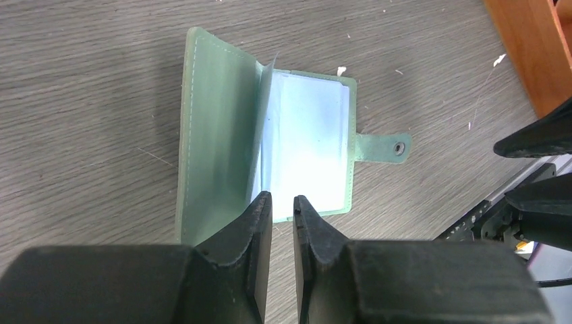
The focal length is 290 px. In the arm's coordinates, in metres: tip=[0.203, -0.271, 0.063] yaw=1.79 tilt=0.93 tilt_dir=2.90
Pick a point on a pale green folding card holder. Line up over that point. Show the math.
Pale green folding card holder: at (209, 190)
Going straight down, the gripper lands at: (244, 186)
Offset right in the picture ≈ -0.037 m
Offset up in the picture ≈ 0.007 m
Picture right, in the arm's axes = (cos(yaw), sin(yaw)) = (cos(1.79), sin(1.79)) = (-0.217, 0.976)
Picture up, in the arm's axes = (-sin(yaw), cos(yaw)) = (-0.976, -0.217)
Move = offset right · picture right + offset up · picture up = -0.037 · (-0.217, 0.976) + 0.007 · (-0.976, -0.217) = (0.001, -0.038) m
New position = tip + move = (0.203, -0.271) + (0.001, -0.038) = (0.204, -0.309) m
Length of the move = √(0.001² + (-0.038)²) = 0.038 m
Already lined up (within 0.02 m)? 0.038 ≥ 0.02, so no
